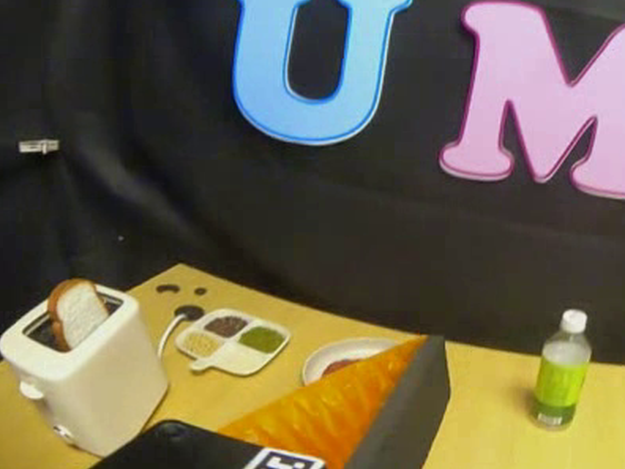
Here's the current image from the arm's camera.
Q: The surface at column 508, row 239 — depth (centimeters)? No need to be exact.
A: ~79 centimeters.
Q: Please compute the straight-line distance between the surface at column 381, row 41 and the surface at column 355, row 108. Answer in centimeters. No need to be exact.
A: ~13 centimeters.
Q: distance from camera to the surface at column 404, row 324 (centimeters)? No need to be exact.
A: ~94 centimeters.
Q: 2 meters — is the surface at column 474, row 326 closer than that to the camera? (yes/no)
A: Yes.
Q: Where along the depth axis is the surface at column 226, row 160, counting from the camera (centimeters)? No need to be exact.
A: ~98 centimeters.
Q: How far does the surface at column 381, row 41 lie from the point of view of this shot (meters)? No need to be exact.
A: ~0.76 meters.
